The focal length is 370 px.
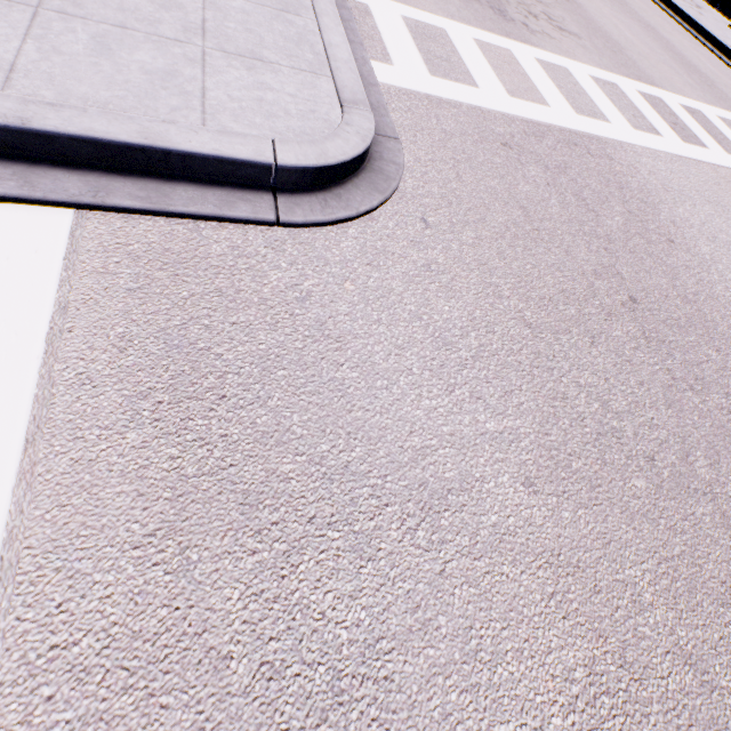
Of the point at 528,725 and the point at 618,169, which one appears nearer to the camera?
the point at 528,725

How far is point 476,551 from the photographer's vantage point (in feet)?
7.20

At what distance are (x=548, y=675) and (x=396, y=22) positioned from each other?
8.14 metres

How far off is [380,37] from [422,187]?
3.36 meters

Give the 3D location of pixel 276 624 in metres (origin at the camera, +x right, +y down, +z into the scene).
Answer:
(-0.42, 1.24, 1.75)

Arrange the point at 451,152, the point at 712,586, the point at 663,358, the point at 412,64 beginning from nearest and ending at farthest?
the point at 712,586
the point at 663,358
the point at 451,152
the point at 412,64

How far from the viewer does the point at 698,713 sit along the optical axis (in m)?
2.12

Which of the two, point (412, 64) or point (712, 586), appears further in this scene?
point (412, 64)

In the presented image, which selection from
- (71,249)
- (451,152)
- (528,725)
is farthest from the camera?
(451,152)

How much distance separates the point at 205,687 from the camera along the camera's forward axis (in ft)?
5.18

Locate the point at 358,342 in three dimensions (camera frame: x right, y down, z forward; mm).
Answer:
(-54, -171, 2668)

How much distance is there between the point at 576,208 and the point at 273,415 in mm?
4590

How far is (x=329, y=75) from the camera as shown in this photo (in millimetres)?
3855

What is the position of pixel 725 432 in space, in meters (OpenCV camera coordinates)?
(3.32, 0.62, 3.37)

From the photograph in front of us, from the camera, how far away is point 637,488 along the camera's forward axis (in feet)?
9.08

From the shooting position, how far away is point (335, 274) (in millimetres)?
2914

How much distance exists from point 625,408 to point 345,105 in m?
3.86

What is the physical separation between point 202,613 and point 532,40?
10.6m

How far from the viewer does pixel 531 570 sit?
7.32 ft

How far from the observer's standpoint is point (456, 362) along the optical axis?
112 inches

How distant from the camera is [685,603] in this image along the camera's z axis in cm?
243

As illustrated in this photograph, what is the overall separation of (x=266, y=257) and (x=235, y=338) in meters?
0.77

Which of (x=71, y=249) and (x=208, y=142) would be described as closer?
(x=71, y=249)
